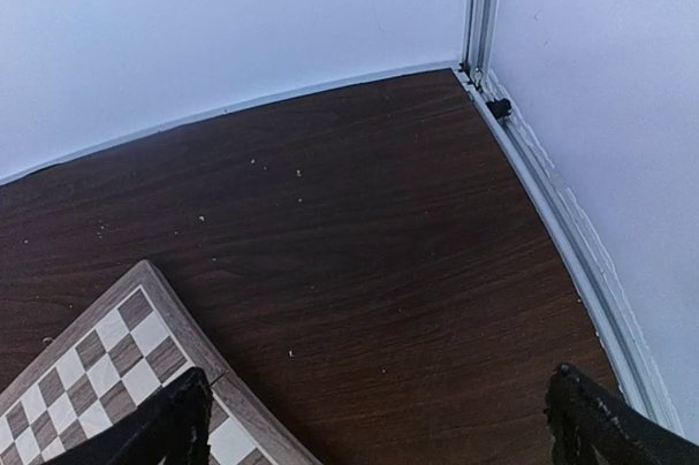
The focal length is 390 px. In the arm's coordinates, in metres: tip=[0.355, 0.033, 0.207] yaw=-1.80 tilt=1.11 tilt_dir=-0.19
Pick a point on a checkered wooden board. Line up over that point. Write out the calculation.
Checkered wooden board: pixel (129, 344)
Spot straight below the gripper: (401, 434)
Error right in the picture ≈ -0.225 m
Error up in the picture ≈ 0.051 m
Picture right, in the arm's axes = (cos(yaw), sin(yaw)) = (cos(-1.80), sin(-1.80)) = (-0.227, -0.974)
Picture up, in the arm's axes = (-sin(yaw), cos(yaw)) = (0.974, -0.227)
Move = error right × picture right + error up × picture up = -0.225 × (-0.227, -0.974) + 0.051 × (0.974, -0.227) = (0.101, 0.208) m
New position = tip + move = (0.355, 0.033) + (0.101, 0.208) = (0.456, 0.241) m
Length of the move = √(0.101² + 0.208²) = 0.231 m
Lined up before moving (within 0.02 m)? 0.231 ≥ 0.02, so no
